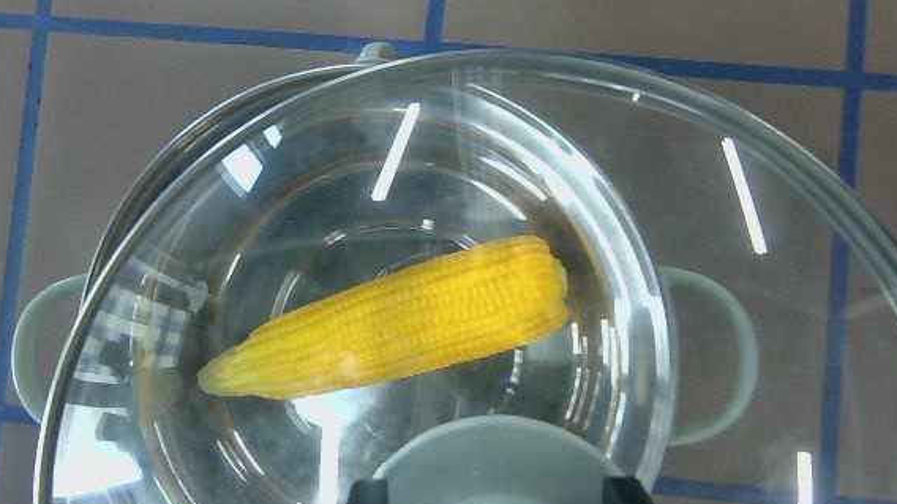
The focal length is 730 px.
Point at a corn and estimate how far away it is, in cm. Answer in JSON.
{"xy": [484, 300], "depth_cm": 30.2}
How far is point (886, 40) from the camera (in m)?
0.415
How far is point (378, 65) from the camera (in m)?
0.215
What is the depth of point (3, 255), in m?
0.442
